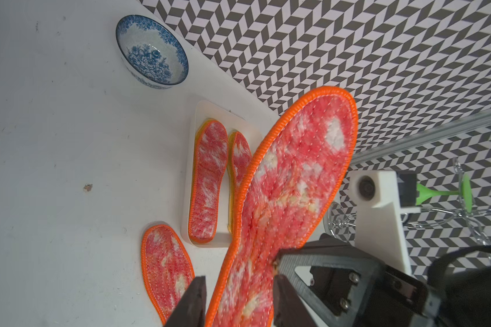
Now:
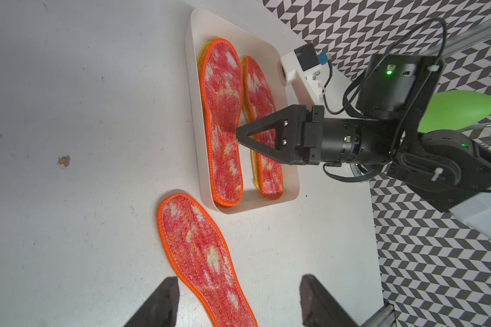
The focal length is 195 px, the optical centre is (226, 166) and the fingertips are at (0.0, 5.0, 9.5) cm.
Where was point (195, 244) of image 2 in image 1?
[167, 269]
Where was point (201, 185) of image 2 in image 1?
[182, 221]
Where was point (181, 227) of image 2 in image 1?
[159, 252]
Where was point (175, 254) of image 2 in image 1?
[149, 273]
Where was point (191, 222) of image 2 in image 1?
[168, 250]
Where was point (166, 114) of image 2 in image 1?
[167, 164]
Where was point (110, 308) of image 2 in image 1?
[88, 307]
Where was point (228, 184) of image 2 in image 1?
[203, 224]
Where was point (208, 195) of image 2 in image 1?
[185, 230]
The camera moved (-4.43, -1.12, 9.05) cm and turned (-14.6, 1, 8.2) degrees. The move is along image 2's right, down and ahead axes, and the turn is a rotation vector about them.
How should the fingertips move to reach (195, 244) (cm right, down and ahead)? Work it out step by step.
Match in image 1: (167, 269)
Lens distortion: small, but non-square pixels can throw off triangulation
Depth ≈ 26.6 cm
Right of the camera ≈ -4.4 cm
Down from the camera ≈ 10.1 cm
Offset = (right, down, depth) - fingertips = (-4.4, 10.1, 26.6) - (0.0, 5.0, 9.5) = (-4.4, 5.1, 17.1) cm
If I closed now, would that point be between the fingertips? no
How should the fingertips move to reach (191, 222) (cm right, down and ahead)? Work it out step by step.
Match in image 1: (168, 250)
Lens distortion: small, but non-square pixels can throw off triangulation
Depth ≈ 26.9 cm
Right of the camera ≈ -4.8 cm
Down from the camera ≈ 7.3 cm
Offset = (right, down, depth) - fingertips = (-4.8, 7.3, 26.9) - (0.0, 5.0, 9.5) = (-4.8, 2.3, 17.4) cm
If I closed now, would that point be between the fingertips? no
